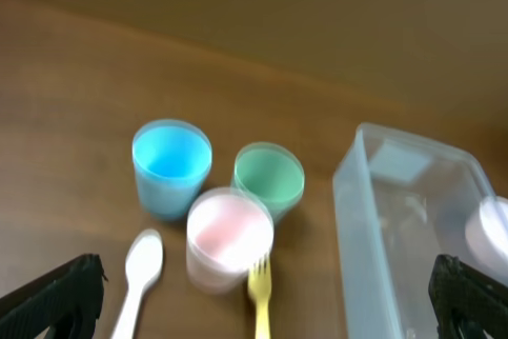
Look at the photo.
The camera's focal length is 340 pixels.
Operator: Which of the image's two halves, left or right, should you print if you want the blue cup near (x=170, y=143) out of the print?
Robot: right
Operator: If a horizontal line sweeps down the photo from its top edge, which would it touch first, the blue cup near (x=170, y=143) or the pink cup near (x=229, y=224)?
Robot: the blue cup
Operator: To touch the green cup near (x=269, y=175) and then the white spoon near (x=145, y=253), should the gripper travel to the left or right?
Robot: left
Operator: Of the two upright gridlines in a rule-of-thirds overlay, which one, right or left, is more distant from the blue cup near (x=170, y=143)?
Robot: right
